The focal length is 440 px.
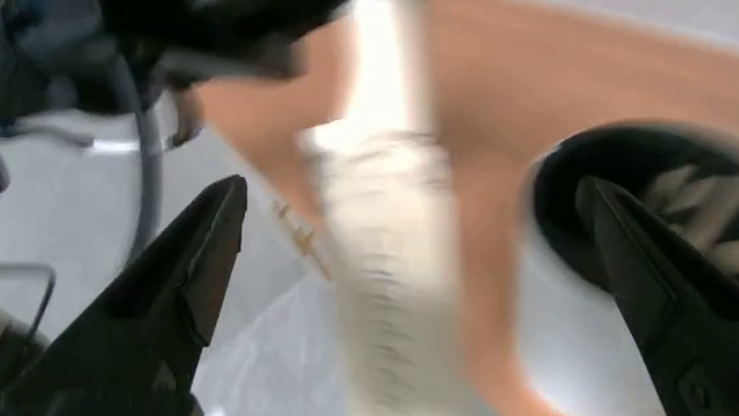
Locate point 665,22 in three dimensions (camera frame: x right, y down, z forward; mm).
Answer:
(457, -287, 658)

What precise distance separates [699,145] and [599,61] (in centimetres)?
50.1

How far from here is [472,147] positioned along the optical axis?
629mm

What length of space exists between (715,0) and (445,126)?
1.339 feet

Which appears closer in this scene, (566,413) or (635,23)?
(566,413)

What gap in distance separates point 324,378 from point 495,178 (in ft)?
3.259

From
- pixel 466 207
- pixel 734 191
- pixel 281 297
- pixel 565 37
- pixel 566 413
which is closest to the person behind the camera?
pixel 734 191

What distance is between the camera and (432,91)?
0.750 metres

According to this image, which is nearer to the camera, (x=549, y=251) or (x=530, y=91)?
(x=549, y=251)

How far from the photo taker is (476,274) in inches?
19.12

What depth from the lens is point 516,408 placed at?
38.5cm

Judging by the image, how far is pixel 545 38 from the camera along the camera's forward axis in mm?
791

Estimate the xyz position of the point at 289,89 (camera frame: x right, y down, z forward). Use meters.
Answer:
(-0.157, -0.234, 0.877)

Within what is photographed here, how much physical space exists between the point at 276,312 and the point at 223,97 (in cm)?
84.3

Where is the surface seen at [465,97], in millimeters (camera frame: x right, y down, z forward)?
(158, -180, 718)

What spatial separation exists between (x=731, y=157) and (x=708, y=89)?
0.441 m

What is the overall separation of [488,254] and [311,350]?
3.451ft

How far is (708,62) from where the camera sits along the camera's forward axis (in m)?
0.638

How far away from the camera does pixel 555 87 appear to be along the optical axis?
2.236ft

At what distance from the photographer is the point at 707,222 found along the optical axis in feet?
0.809

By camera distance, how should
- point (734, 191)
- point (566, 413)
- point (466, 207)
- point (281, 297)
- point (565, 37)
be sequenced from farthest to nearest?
point (281, 297) > point (565, 37) > point (466, 207) > point (566, 413) > point (734, 191)

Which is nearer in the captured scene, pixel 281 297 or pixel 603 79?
pixel 603 79

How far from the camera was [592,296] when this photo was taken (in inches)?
9.10
